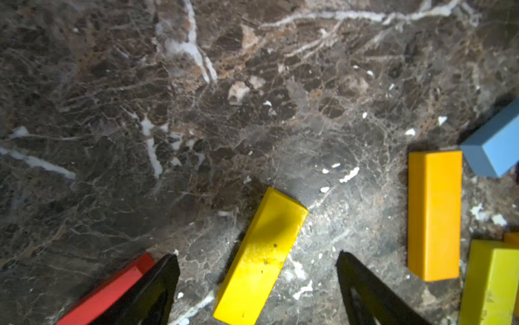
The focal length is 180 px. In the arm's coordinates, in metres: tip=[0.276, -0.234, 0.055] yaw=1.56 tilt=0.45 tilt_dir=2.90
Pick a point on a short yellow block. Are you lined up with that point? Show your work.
Short yellow block: pixel (261, 259)
Where the gripper would land: (251, 241)
Error right in the image: about 0.007 m
Error up in the image: about -0.011 m
Image right, in the arm's axes = (cos(yaw), sin(yaw)) = (cos(1.56), sin(1.56)) = (0.011, 1.000)
Image up, in the arm's axes = (-sin(yaw), cos(yaw)) = (-1.000, 0.011)
Move = error right * image right + error up * image up = 0.007 * (0.011, 1.000) + (-0.011) * (-1.000, 0.011) = (0.011, 0.007) m
Goal = tip + move = (0.276, -0.234) + (0.011, 0.007) = (0.287, -0.227) m
Distance to move = sqrt(0.011^2 + 0.007^2) = 0.013 m
Lined up (within 0.02 m)? 0.013 < 0.02, so yes
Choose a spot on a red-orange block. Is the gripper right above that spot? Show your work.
Red-orange block: pixel (112, 290)
Where the gripper would land: (251, 241)
Error right in the image: about -0.086 m
Error up in the image: about -0.027 m
Image right, in the arm's axes = (cos(yaw), sin(yaw)) = (cos(1.56), sin(1.56)) = (0.011, 1.000)
Image up, in the arm's axes = (-sin(yaw), cos(yaw)) = (-1.000, 0.011)
Move = error right * image right + error up * image up = -0.086 * (0.011, 1.000) + (-0.027) * (-1.000, 0.011) = (0.026, -0.086) m
Goal = tip + move = (0.276, -0.234) + (0.026, -0.086) = (0.302, -0.320) m
Distance to move = sqrt(0.026^2 + (-0.086)^2) = 0.090 m
Lined up (within 0.02 m)? 0.090 >= 0.02, so no
